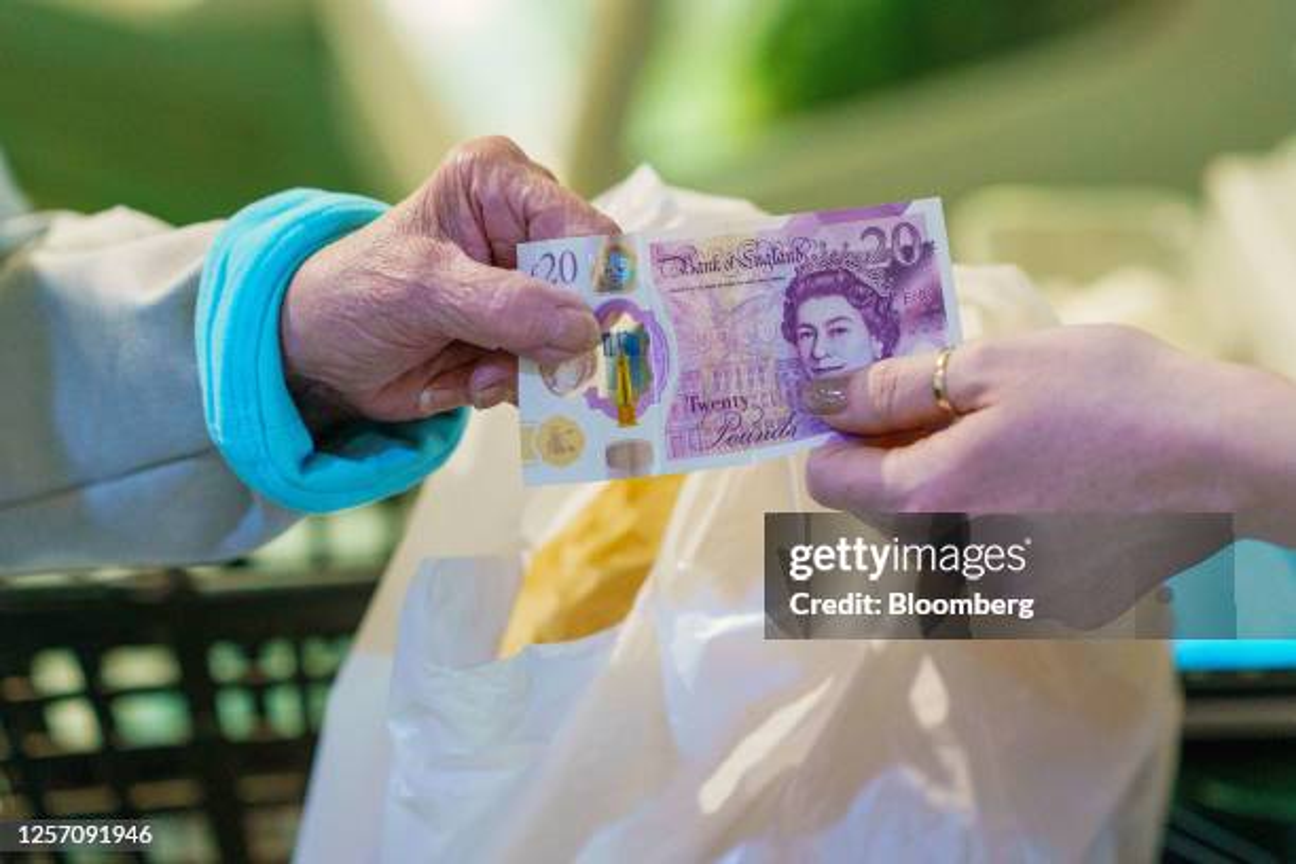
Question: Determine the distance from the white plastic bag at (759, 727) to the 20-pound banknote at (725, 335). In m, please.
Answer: 0.141 metres

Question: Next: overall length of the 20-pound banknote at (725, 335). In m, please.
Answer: 0.142 metres

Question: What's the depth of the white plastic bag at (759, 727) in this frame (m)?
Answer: 0.656 metres

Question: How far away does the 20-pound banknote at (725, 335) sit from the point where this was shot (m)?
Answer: 0.606 metres

